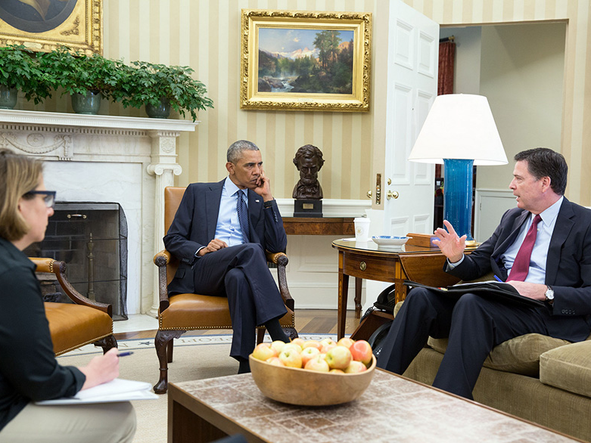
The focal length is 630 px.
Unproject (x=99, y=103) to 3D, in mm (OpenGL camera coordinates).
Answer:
(-1416, 856, -4557)

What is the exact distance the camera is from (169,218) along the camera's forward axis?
11.8 feet

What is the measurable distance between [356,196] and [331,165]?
32 centimetres

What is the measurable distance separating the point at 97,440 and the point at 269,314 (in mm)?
1547

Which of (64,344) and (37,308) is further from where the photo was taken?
(64,344)

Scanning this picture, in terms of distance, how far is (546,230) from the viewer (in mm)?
2653

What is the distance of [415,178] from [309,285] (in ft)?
4.08

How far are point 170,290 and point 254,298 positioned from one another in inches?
22.6

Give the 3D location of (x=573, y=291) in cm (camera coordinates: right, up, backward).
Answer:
(107, -27, -240)

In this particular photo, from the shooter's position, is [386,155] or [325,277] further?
[325,277]

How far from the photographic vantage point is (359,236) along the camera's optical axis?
3.45m

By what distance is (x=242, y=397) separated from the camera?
5.62 ft

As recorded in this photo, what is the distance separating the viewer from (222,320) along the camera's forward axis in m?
3.04

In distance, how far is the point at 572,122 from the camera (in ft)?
15.8

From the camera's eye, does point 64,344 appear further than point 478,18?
No

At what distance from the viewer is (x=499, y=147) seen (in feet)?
10.9

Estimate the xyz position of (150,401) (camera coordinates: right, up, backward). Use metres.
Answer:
(-0.68, -0.84, -2.94)

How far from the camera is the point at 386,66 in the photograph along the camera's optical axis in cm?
429

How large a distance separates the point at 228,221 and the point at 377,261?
35.6 inches

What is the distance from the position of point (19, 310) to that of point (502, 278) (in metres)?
2.15

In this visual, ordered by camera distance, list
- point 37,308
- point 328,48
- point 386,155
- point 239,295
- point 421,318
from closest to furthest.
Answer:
point 37,308 → point 421,318 → point 239,295 → point 386,155 → point 328,48

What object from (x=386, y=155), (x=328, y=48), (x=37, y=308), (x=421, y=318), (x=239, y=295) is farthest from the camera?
(x=328, y=48)

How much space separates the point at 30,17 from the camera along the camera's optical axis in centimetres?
448
